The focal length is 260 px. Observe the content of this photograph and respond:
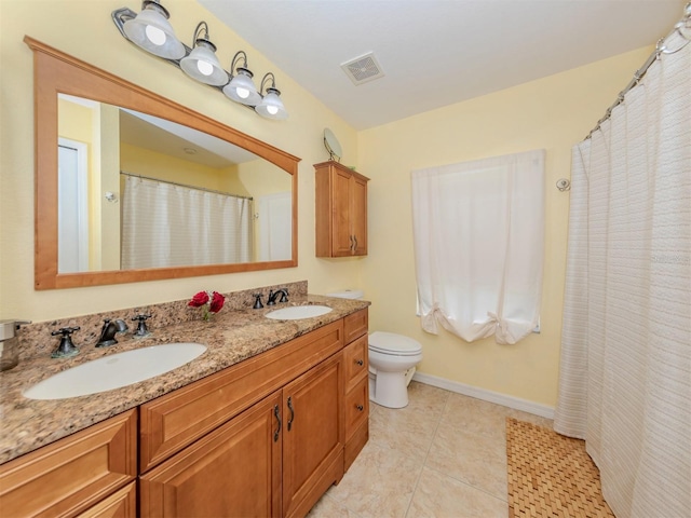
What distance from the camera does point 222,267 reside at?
1431 millimetres

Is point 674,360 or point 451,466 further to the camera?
point 451,466

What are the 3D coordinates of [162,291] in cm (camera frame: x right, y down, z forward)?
(-83, 15, 118)

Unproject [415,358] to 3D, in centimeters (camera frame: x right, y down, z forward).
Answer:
(52, 75, 195)

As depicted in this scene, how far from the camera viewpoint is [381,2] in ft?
4.38

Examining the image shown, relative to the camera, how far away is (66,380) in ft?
2.50

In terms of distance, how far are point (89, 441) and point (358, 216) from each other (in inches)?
83.4

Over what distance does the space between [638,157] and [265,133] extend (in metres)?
1.93

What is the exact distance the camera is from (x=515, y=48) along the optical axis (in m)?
1.63

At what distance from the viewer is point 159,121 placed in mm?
1186

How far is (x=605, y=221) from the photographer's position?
147 cm

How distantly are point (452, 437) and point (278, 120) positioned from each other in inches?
95.9

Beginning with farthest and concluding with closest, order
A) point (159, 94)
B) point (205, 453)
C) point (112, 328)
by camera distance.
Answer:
1. point (159, 94)
2. point (112, 328)
3. point (205, 453)

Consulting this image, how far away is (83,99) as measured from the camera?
0.97 meters

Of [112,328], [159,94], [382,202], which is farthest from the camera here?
[382,202]

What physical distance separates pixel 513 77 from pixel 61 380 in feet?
9.41

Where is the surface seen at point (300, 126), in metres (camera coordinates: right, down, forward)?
(-0.34, -1.00, 1.97)

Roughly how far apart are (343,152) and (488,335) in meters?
2.04

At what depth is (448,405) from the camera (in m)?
2.09

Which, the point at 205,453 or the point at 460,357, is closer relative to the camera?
the point at 205,453

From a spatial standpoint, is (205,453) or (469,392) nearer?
(205,453)

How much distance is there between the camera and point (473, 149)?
214 cm

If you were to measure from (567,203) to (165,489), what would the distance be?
2536mm
